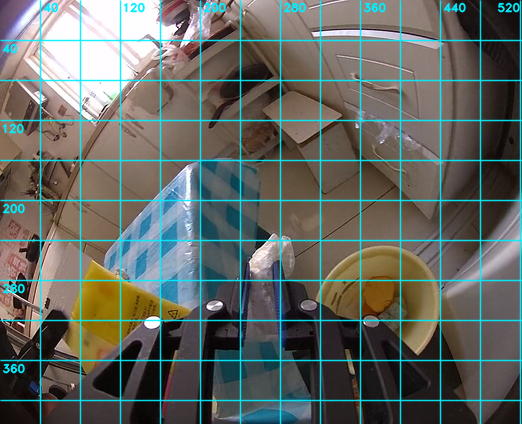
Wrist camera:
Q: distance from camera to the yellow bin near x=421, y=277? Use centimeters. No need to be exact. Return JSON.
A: {"answer_cm": 24}
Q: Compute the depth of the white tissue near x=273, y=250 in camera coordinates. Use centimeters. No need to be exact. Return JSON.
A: {"answer_cm": 13}
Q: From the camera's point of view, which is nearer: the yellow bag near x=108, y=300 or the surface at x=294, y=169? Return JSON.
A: {"answer": "yellow bag near x=108, y=300"}
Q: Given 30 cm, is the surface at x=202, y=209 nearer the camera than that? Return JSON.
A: {"answer": false}
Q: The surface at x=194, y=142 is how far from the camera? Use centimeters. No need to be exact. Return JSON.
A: {"answer_cm": 106}
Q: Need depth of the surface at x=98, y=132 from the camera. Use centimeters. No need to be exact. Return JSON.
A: {"answer_cm": 79}
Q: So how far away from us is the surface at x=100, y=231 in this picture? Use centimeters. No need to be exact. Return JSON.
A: {"answer_cm": 124}
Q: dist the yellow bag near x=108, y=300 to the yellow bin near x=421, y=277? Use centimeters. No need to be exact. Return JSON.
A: {"answer_cm": 40}
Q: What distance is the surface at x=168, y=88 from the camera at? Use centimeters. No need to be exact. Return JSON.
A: {"answer_cm": 76}
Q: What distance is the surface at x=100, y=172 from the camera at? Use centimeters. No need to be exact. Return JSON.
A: {"answer_cm": 96}
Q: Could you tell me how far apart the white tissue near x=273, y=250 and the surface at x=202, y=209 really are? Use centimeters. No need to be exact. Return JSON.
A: {"answer_cm": 27}
